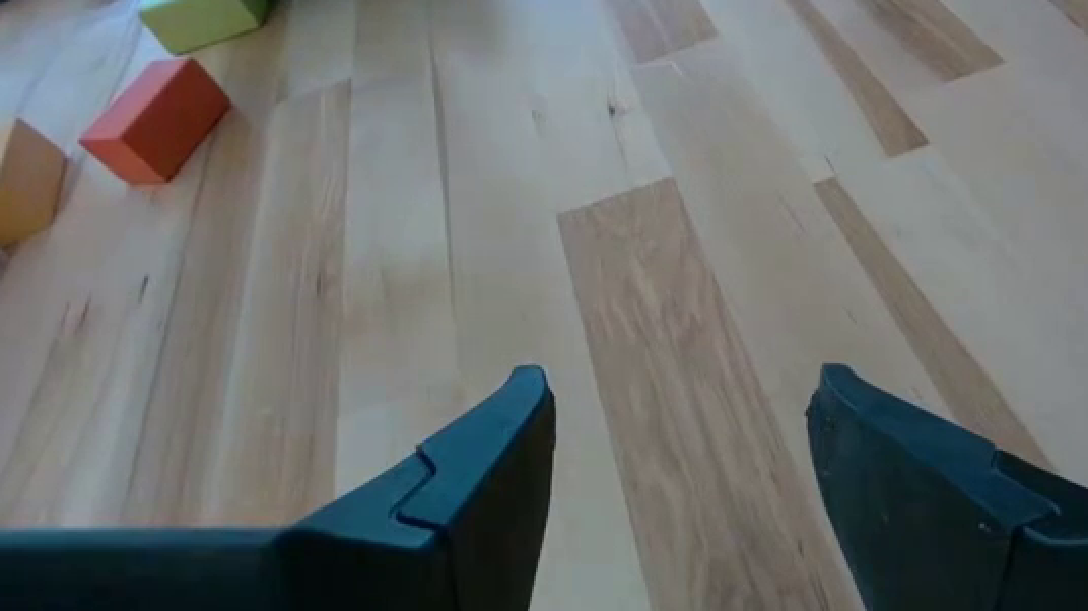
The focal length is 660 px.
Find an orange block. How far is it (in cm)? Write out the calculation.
Position in the image: (151, 128)
Edge pixels: (113, 170), (206, 73)
Apparent span = √((206 − 113)² + (170 − 73)²) = 134 px
Real span ≈ 6.7 cm
Depth = focal length × real span / apparent span = 660 × 6.7 / 134 = 33.0 cm
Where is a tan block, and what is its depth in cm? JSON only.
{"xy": [15, 161], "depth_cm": 32.3}
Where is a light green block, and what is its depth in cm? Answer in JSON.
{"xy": [199, 9], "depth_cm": 38.8}
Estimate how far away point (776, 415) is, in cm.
18.7
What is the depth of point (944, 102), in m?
0.242
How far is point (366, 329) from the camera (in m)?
0.240
